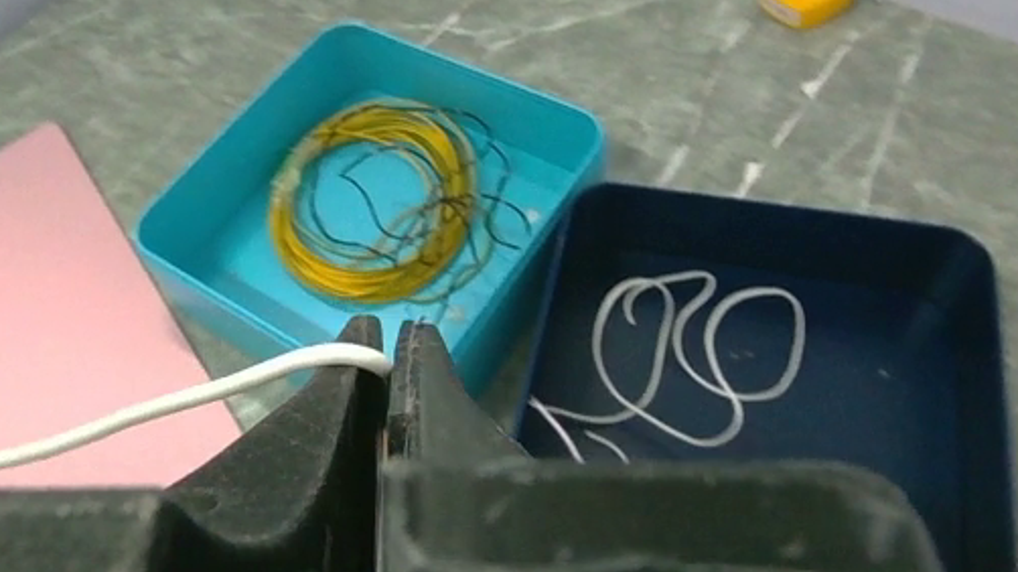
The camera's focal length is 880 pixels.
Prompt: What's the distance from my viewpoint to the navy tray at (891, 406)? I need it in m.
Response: 0.393 m

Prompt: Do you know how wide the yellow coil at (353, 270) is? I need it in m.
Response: 0.116 m

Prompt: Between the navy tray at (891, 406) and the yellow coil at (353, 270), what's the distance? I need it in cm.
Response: 26.4 cm

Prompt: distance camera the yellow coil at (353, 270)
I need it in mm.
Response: 463 mm

